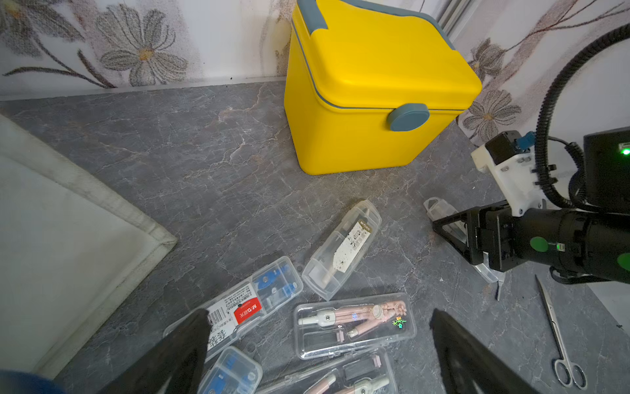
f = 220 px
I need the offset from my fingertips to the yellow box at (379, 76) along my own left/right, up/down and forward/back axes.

right by 5.4cm / up by 8.8cm / forward by 16.4cm

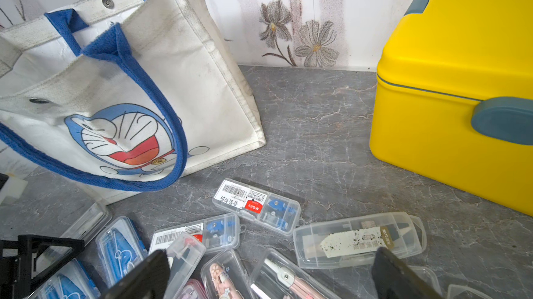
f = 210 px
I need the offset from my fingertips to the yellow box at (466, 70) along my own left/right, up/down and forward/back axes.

right by 14.8cm / up by 6.6cm / forward by 9.9cm

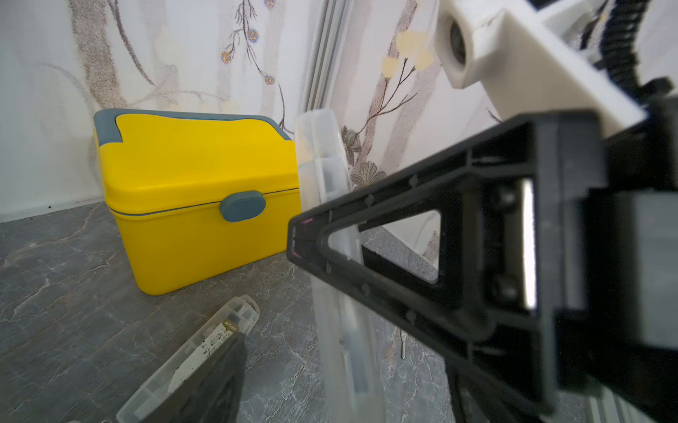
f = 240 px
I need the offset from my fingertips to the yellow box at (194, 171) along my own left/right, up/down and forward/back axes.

left by 14.2cm / up by 1.7cm / forward by 15.2cm

